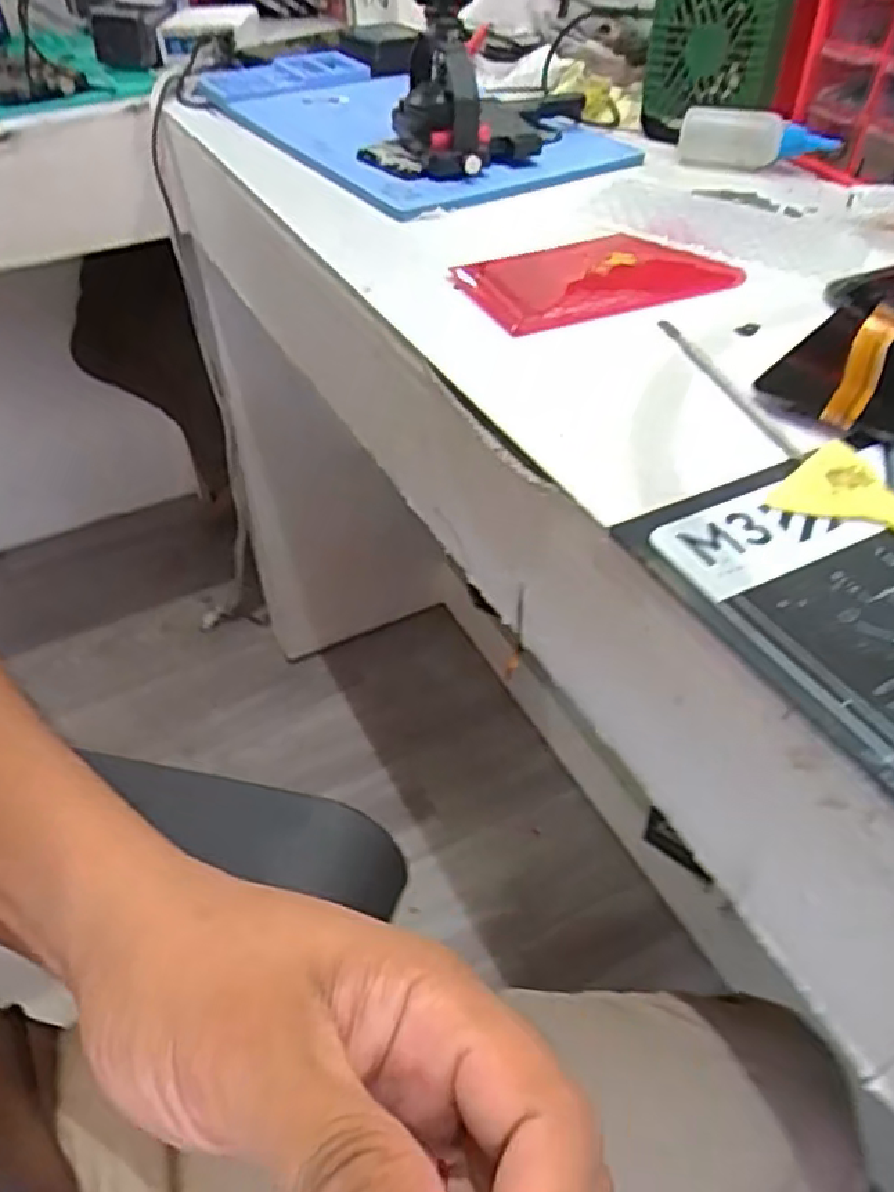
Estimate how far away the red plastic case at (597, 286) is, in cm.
51.1
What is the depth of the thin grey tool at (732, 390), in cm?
41.6
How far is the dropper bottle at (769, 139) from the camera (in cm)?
63.9
